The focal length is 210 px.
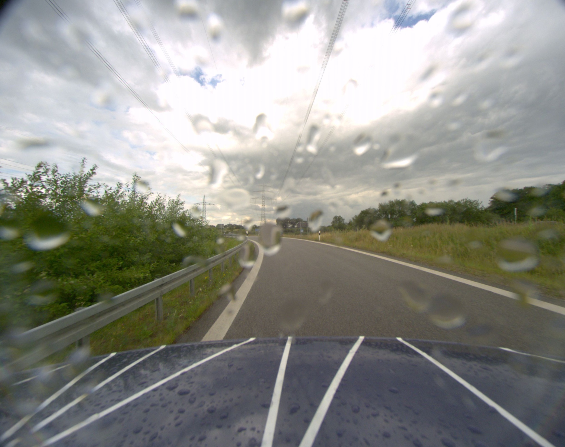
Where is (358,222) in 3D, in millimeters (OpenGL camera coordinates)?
(21409, 349, -58198)

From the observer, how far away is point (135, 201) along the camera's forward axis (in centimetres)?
738

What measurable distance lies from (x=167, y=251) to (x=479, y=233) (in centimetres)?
1582

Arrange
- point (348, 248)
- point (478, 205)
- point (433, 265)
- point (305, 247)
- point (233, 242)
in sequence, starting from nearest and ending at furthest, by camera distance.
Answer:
1. point (433, 265)
2. point (348, 248)
3. point (305, 247)
4. point (233, 242)
5. point (478, 205)

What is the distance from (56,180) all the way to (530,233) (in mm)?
17153

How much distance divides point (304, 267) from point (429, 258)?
7.27 metres

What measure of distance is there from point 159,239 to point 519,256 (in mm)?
13245

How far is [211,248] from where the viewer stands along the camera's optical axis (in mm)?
15023

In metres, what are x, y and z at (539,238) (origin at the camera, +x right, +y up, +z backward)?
(10.34, -0.61, -8.05)

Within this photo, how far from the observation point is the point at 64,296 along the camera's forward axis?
3.08 metres

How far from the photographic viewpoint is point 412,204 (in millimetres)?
49813

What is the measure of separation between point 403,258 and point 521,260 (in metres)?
3.81

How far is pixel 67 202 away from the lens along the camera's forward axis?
5.69 m

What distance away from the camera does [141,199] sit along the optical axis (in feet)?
26.3

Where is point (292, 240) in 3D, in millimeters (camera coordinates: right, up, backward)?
(1238, -2004, -24754)

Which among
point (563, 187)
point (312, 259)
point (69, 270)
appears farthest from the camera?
point (563, 187)

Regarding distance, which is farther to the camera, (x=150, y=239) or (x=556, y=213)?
(x=556, y=213)

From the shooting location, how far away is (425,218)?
154 ft

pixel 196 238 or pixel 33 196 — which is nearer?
pixel 33 196

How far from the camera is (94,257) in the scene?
393 cm

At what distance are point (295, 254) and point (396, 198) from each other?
50556 millimetres

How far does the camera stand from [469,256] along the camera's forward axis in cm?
948

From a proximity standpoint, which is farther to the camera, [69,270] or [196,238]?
[196,238]
